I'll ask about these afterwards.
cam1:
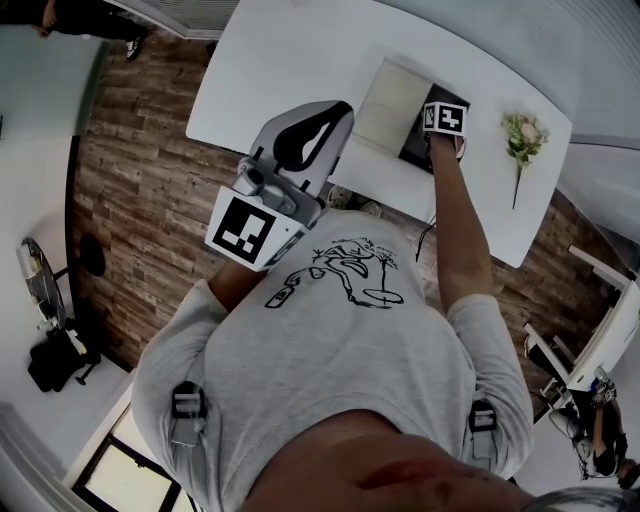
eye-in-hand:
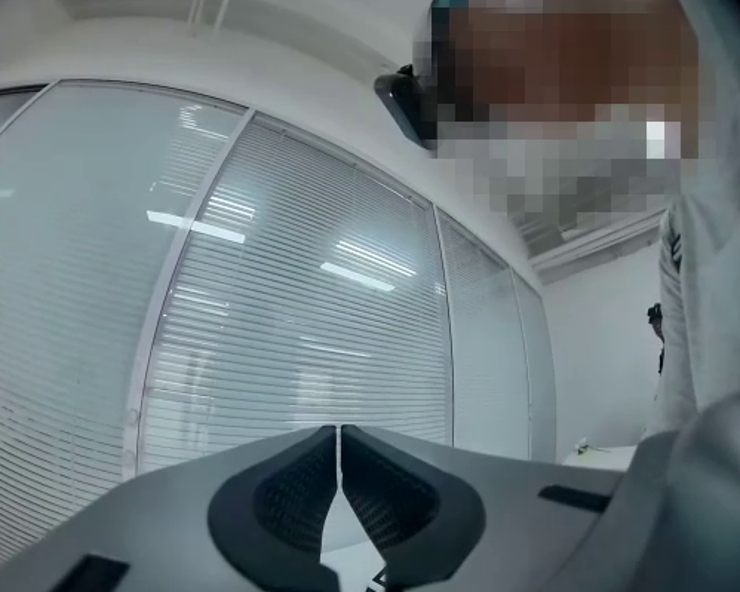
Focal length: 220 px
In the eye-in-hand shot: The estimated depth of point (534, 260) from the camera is 256 cm.
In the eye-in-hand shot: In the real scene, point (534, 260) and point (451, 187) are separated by 173 cm, point to point.
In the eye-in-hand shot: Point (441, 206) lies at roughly 138 cm from the camera.
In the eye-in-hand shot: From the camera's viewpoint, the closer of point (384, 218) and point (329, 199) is point (329, 199).
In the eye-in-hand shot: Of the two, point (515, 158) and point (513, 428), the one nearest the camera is point (513, 428).
